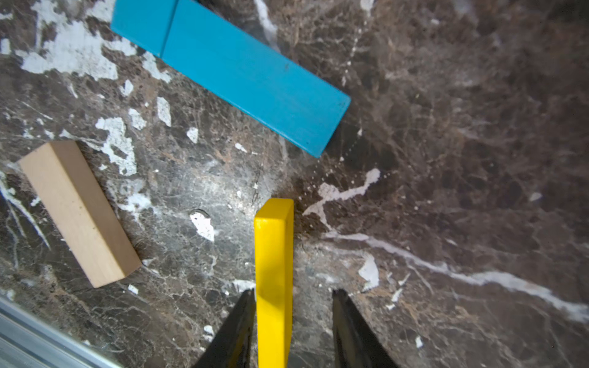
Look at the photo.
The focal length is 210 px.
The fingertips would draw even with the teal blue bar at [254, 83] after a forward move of 4.3 cm.
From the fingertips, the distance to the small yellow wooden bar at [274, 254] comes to 2.2 cm.
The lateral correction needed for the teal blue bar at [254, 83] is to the left.
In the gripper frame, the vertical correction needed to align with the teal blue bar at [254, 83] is 8.4 cm up.
